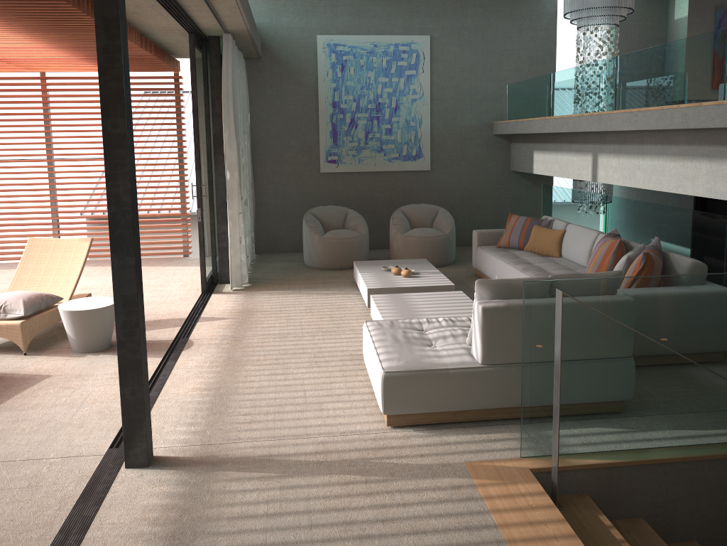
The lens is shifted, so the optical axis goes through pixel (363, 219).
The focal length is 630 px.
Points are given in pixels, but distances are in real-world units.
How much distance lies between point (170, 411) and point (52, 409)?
2.71ft

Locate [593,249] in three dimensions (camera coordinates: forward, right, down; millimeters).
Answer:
(6300, 2306, 290)

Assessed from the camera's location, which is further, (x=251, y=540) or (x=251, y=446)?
(x=251, y=446)

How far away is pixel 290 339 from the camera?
551cm

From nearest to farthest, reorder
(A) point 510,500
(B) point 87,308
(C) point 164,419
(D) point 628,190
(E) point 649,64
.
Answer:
(A) point 510,500 → (C) point 164,419 → (B) point 87,308 → (E) point 649,64 → (D) point 628,190

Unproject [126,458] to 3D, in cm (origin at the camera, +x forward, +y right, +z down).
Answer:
(336, -127, 128)

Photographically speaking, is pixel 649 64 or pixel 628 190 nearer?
pixel 649 64

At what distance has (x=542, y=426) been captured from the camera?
340 centimetres

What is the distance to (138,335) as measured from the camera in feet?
10.8

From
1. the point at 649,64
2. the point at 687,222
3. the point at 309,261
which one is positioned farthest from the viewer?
the point at 309,261

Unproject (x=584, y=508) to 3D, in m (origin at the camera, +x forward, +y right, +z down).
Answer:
(3.22, 1.14, 1.48)

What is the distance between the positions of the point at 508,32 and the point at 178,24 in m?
5.31

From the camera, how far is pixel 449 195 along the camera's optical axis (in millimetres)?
9939

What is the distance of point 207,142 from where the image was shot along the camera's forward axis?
7479mm

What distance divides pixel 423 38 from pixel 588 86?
3211mm

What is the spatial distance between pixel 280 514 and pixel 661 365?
7.09 ft

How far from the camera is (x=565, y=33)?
9.95 metres

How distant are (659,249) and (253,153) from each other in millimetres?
6148

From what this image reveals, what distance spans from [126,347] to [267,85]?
670 centimetres

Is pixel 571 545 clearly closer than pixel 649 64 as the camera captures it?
Yes

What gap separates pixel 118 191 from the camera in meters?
3.18

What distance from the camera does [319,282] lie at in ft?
25.2

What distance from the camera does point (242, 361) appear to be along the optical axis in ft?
16.3
